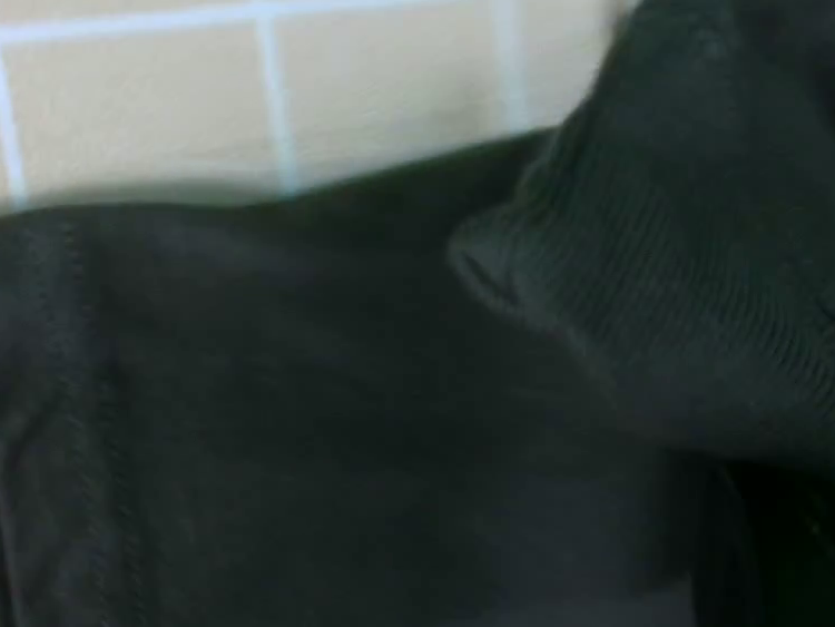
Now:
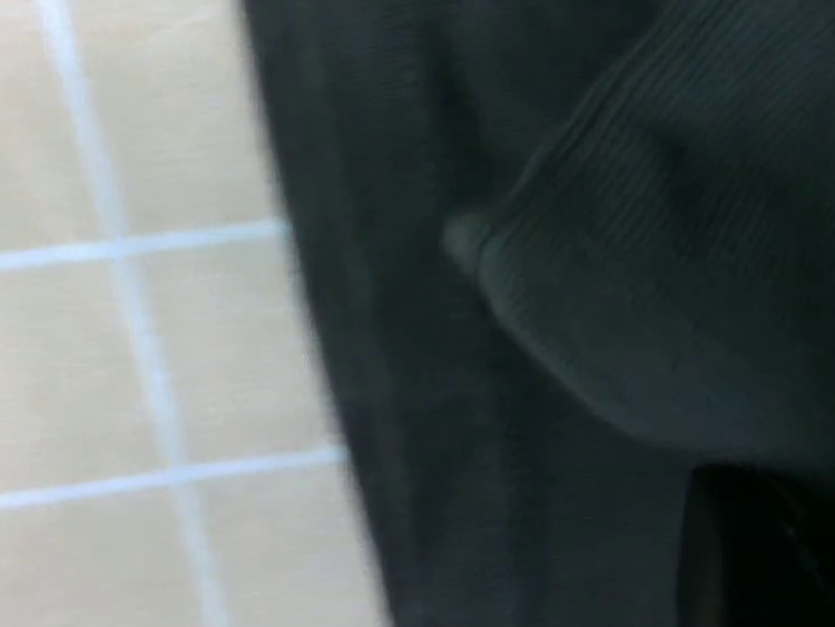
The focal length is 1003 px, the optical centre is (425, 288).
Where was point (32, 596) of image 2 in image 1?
out of view
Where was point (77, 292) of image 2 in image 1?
out of view
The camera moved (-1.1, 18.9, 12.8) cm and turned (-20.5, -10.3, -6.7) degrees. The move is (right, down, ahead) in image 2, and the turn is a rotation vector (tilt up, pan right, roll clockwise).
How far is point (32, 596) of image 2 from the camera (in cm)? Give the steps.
Same point in image 1: out of view, so can't triangulate
Depth by eye ≈ 16.7 cm
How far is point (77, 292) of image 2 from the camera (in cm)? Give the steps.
Same point in image 1: out of view, so can't triangulate
Depth by eye ≈ 14.9 cm
